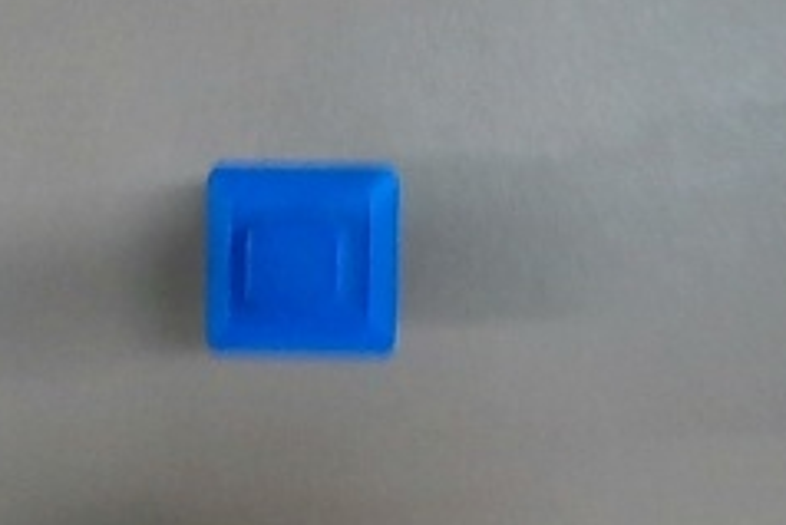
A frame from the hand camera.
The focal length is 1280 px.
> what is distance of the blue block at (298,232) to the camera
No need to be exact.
The depth is 30 centimeters.
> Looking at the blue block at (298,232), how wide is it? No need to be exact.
I'd say 4 centimeters.
